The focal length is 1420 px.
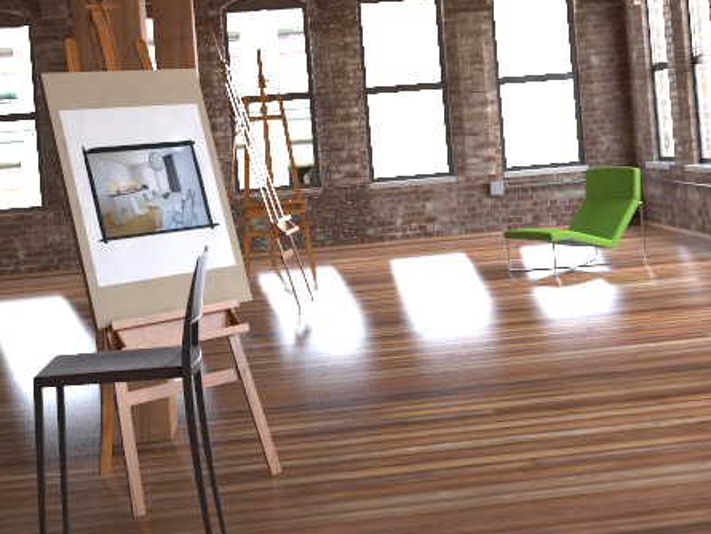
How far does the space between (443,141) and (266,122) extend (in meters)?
2.77

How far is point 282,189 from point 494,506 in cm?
1103

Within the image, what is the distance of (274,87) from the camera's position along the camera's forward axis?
15.5m

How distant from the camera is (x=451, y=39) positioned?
50.6ft

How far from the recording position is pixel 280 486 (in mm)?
5294

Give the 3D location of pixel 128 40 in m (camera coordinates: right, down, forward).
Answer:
(-0.98, -0.98, 6.12)

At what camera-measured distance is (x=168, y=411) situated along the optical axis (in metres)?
6.28

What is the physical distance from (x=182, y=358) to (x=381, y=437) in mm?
2432

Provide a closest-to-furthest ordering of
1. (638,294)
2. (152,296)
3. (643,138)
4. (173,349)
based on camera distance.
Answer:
(173,349), (152,296), (638,294), (643,138)

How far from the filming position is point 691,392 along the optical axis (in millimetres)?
6256

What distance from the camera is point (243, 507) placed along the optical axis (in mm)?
5053

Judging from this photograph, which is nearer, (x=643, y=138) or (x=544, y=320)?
(x=544, y=320)

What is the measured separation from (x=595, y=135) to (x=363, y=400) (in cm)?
943

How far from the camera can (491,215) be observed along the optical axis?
15606mm

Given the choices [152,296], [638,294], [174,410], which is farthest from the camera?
[638,294]

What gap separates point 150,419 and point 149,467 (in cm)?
49

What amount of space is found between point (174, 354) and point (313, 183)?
1179 cm

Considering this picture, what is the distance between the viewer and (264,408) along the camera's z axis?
22.4 ft

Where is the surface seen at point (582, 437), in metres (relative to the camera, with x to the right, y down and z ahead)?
(0.89, 0.66, 5.61)

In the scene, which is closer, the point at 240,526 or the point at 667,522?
the point at 667,522

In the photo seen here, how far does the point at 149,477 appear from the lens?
5.64 meters

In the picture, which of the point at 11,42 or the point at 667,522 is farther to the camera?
the point at 11,42

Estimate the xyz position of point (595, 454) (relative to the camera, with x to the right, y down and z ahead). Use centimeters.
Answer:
(89, 69, 531)
